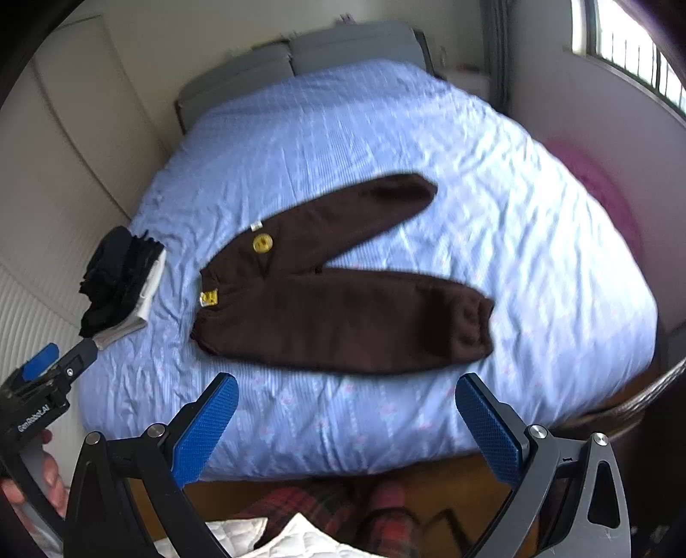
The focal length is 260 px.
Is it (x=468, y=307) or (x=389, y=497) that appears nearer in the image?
(x=468, y=307)

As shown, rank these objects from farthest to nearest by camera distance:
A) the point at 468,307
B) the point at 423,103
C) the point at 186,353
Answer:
the point at 423,103 > the point at 186,353 > the point at 468,307

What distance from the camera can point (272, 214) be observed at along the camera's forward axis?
0.602 m

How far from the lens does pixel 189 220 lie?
709 mm

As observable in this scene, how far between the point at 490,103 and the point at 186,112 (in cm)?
242.7

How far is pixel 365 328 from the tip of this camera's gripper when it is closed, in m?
0.305

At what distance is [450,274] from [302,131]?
0.788 meters

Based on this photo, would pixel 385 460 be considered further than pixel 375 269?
No

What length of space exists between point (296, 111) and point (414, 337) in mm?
1164

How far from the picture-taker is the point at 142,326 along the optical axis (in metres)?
0.558

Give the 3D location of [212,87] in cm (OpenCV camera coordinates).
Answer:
(-96.5, -150.0, 130.2)

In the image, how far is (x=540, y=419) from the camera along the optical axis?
336 mm

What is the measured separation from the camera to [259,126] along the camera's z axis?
100.5 centimetres

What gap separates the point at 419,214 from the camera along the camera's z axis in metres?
0.543

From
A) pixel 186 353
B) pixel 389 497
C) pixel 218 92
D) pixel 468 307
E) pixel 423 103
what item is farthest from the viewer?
pixel 218 92

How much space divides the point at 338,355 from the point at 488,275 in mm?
310

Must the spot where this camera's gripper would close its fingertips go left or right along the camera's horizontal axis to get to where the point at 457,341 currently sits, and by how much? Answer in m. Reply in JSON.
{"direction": "right", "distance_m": 0.164}

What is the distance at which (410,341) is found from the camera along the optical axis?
0.402 metres

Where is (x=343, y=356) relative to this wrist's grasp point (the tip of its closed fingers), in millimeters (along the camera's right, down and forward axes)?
(-4, 64, 292)

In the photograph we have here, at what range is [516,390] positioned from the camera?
350 millimetres

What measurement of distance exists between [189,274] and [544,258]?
2.712ft

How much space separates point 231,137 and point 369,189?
2.988 feet

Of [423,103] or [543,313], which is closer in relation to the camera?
[543,313]

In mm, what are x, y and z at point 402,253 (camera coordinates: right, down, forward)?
(112, -79, 507)

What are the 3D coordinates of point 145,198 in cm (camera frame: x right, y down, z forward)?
(-100.6, -48.1, 98.9)

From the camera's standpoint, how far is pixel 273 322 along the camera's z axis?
465mm

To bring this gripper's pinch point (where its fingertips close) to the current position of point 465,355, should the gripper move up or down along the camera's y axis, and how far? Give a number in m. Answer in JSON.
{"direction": "down", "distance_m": 0.055}
